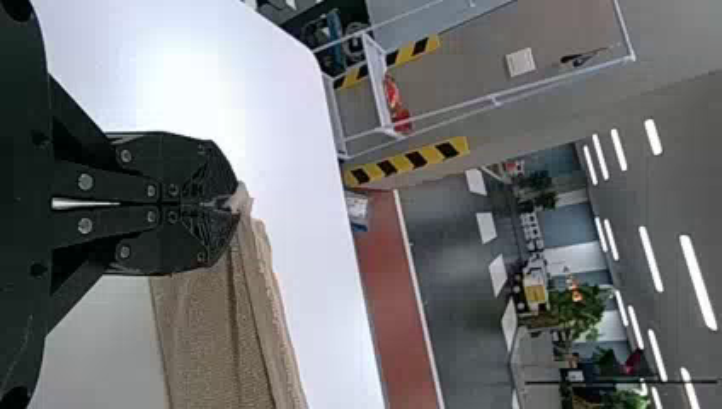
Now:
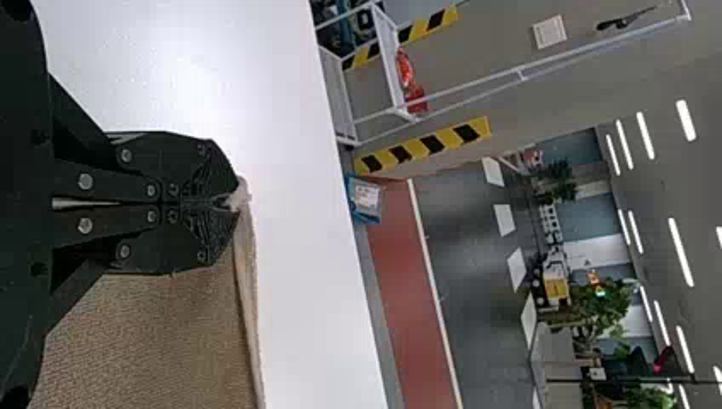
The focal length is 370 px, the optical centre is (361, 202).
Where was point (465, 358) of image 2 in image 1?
[447, 360]
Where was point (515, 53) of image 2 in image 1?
[490, 79]
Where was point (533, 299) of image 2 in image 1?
[514, 304]
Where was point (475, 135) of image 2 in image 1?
[455, 152]
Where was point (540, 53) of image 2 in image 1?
[512, 81]
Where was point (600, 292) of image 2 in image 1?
[577, 297]
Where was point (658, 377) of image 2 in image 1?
[628, 377]
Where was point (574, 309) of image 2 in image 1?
[553, 314]
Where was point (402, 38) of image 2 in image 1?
[389, 62]
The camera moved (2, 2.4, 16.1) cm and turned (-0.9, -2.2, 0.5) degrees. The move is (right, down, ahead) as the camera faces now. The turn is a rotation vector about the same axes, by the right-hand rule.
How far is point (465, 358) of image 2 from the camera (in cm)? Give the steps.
In image 1: (447, 360)
Lens distortion: small
Without the rotation = (447, 360) rotated by (0.9, 2.2, -0.5) degrees = (463, 354)
Parallax in y = 354 - 358 = -4 px, too small to triangulate
Depth: about 322.9 cm
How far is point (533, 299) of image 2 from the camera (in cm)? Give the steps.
In image 1: (514, 304)
Lens distortion: small
Without the rotation = (514, 304) rotated by (0.9, 2.2, -0.5) degrees = (531, 298)
Parallax in x = 531 - 533 = -2 px, too small to triangulate
Depth: about 765.2 cm
